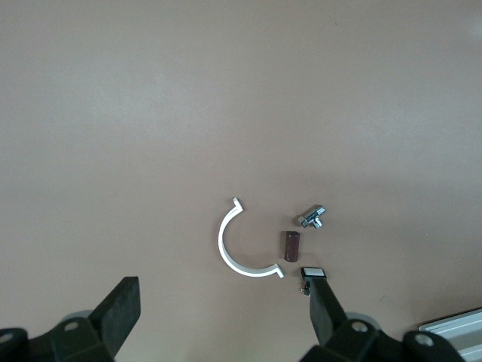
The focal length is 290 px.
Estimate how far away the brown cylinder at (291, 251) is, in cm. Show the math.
True size ≈ 6.6 cm
Edge pixels: (290, 262), (293, 232)
Size in pixels = √((293 - 290)² + (262 - 232)²) = 30 px
Distance = focal length × true size / size in pixels = 290 × 6.6 / 30 = 63.8 cm
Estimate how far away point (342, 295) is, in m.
0.666
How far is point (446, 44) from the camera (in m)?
0.581
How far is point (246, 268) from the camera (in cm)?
64.8
